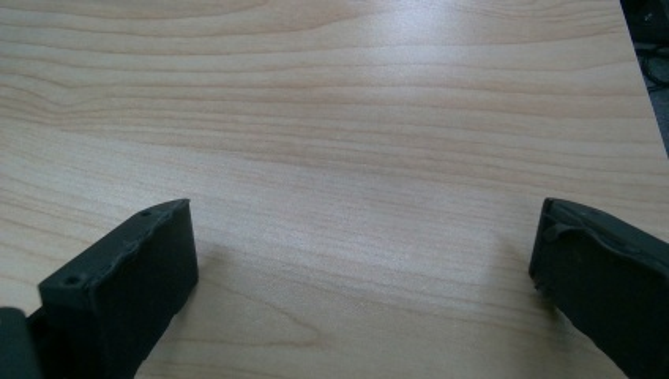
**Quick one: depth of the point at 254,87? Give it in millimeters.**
127 mm

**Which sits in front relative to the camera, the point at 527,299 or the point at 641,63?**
the point at 527,299

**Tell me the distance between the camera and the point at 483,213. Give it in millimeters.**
104 mm

